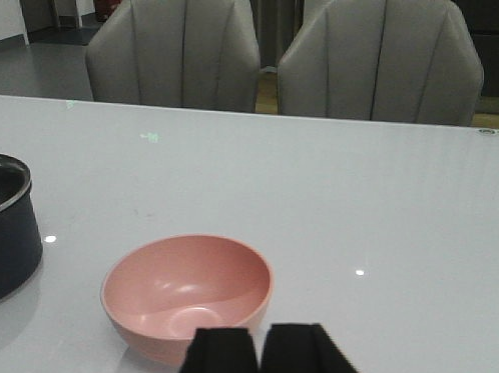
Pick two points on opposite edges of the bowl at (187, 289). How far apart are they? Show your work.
Physical size ≈ 13.2 cm
Opposite edges: (114, 325), (266, 260)
Size in the image = √((266 - 114)² + (325 - 260)²) = 165 px
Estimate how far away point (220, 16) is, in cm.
129.0
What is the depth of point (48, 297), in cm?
46.0
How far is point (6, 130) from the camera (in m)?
0.835
